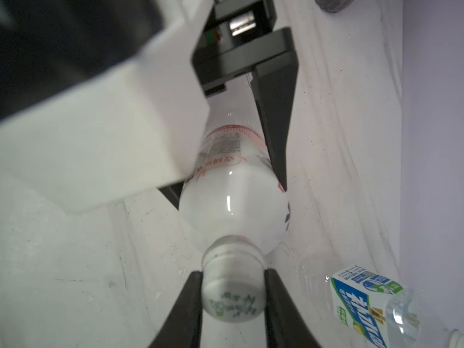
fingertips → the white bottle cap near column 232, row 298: 0.6 inches
